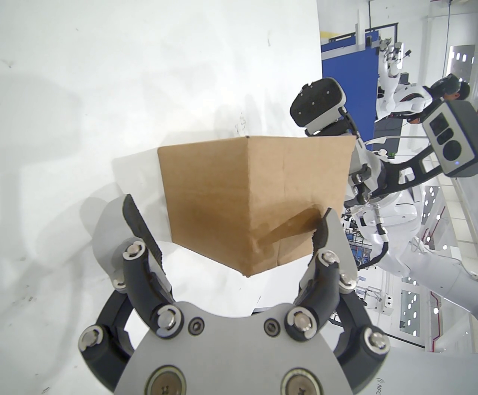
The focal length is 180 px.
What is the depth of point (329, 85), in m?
0.188
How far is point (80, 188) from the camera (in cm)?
9.9
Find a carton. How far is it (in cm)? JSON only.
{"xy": [254, 195], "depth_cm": 9.2}
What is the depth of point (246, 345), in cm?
5.4
